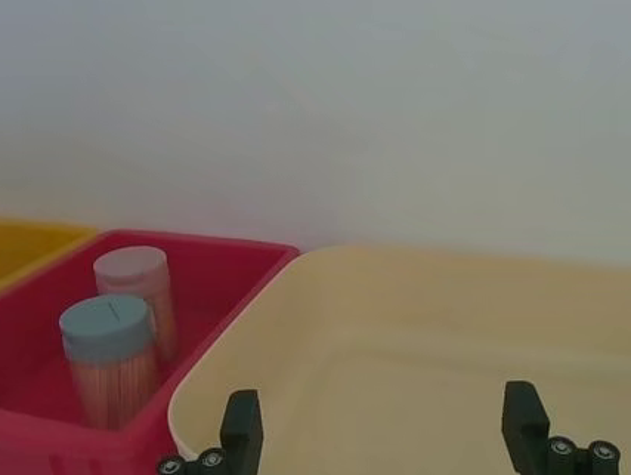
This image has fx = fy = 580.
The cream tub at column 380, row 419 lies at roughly 15.0 inches from the camera.
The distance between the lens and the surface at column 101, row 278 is 16.1 inches.
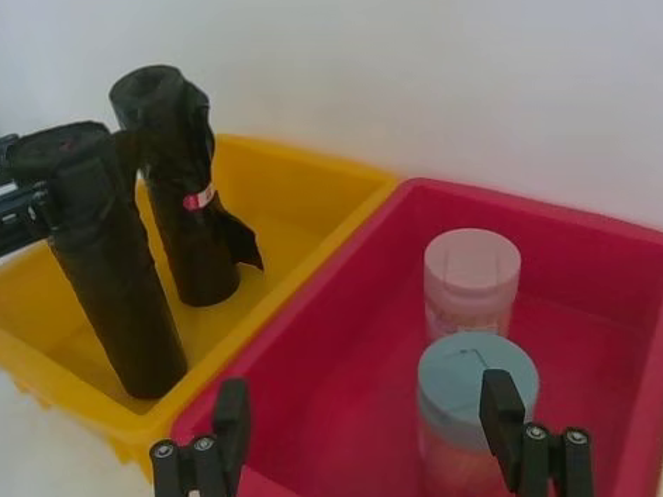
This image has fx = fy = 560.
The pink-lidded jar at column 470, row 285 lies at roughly 10.8 inches from the camera.
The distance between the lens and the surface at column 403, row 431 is 11.9 inches.
